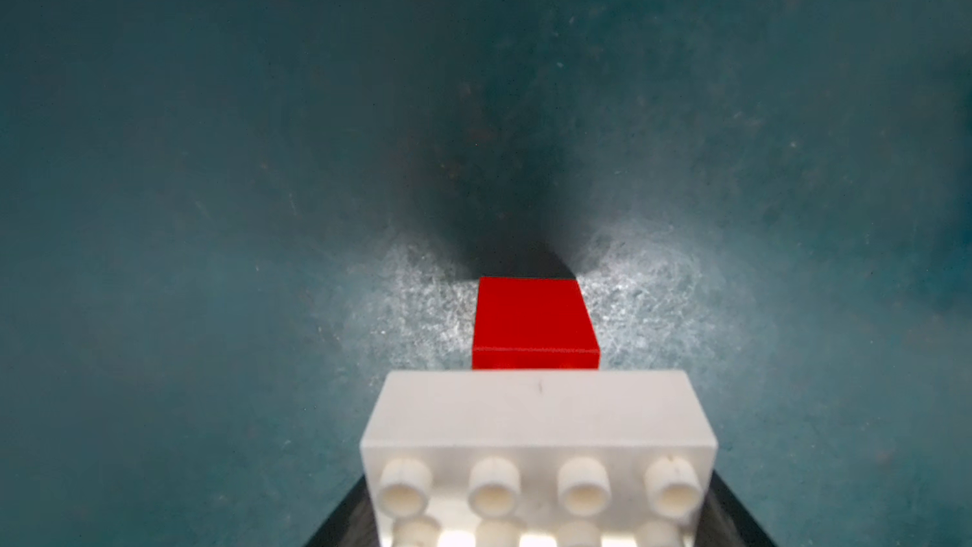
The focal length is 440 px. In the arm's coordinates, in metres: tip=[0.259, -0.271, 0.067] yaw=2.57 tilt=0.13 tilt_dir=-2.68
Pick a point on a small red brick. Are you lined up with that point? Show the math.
Small red brick: pixel (532, 321)
Going straight down, the gripper lands at: (533, 504)
Error right in the picture ~ 0.002 m
Error up in the picture ~ 0.026 m
Picture right, in the arm's axes = (cos(yaw), sin(yaw)) = (cos(2.57), sin(2.57)) = (-0.841, 0.541)
Picture up, in the arm's axes = (-sin(yaw), cos(yaw)) = (-0.541, -0.841)
Move = error right * picture right + error up * picture up = 0.002 * (-0.841, 0.541) + 0.026 * (-0.541, -0.841) = (-0.016, -0.021) m
Goal = tip + move = (0.259, -0.271) + (-0.016, -0.021) = (0.243, -0.292) m
Length of the move = sqrt((-0.016)**2 + (-0.021)**2) = 0.026 m
Lined up (within 0.02 m)? 0.026 >= 0.02, so no
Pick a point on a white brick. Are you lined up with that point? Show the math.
White brick: pixel (538, 416)
Going straight down, the gripper lands at: (533, 504)
Error right in the picture ~ 0.001 m
Error up in the picture ~ 0.028 m
Picture right, in the arm's axes = (cos(yaw), sin(yaw)) = (cos(2.57), sin(2.57)) = (-0.841, 0.541)
Picture up, in the arm's axes = (-sin(yaw), cos(yaw)) = (-0.541, -0.841)
Move = error right * picture right + error up * picture up = 0.001 * (-0.841, 0.541) + 0.028 * (-0.541, -0.841) = (-0.016, -0.023) m
Goal = tip + move = (0.259, -0.271) + (-0.016, -0.023) = (0.243, -0.294) m
Length of the move = sqrt((-0.016)**2 + (-0.023)**2) = 0.028 m
Lined up (within 0.02 m)? 0.028 >= 0.02, so no
